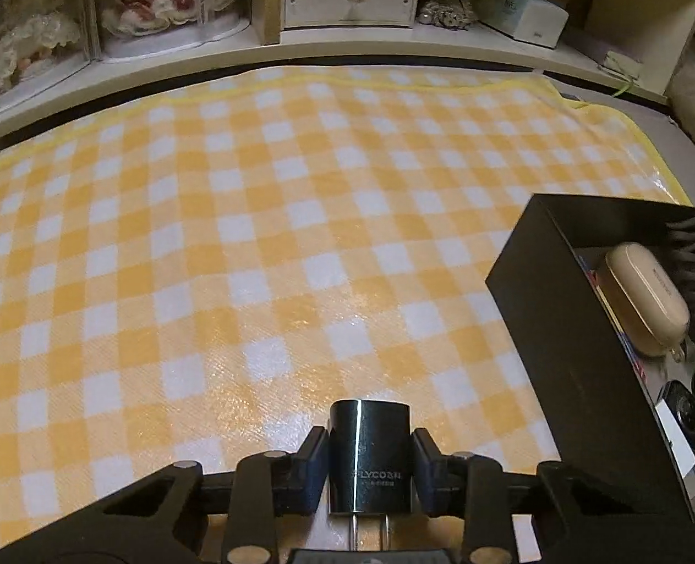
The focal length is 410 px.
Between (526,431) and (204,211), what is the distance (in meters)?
0.210

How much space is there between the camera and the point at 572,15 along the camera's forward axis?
2.174ft

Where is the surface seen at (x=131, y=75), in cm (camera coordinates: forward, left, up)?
(35.2, 22.7, 22.6)

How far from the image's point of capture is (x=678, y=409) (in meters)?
0.179

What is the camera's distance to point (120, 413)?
15.4cm

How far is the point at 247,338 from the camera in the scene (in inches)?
7.39

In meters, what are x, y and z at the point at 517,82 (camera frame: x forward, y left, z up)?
(0.365, -0.170, 0.213)

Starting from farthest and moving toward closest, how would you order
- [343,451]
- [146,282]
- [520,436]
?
[146,282]
[520,436]
[343,451]

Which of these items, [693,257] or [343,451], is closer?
[343,451]

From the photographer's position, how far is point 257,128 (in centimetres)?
27.1

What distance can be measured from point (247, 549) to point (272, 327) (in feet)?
0.452

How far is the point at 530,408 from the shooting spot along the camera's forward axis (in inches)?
7.34

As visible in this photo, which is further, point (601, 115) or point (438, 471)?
point (601, 115)

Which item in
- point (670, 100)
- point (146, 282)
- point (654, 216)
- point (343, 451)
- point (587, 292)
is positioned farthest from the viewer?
point (670, 100)

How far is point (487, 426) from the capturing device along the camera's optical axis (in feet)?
0.582

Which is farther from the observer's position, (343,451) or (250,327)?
(250,327)

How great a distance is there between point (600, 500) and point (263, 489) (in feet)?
0.256

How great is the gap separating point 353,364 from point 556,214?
0.132 metres

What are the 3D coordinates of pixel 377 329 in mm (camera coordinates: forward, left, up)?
(201, -15, -23)

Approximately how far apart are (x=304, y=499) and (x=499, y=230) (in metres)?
0.215

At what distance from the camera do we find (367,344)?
19.5 cm

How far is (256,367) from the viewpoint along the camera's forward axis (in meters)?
0.180

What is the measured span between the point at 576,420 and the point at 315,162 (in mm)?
212
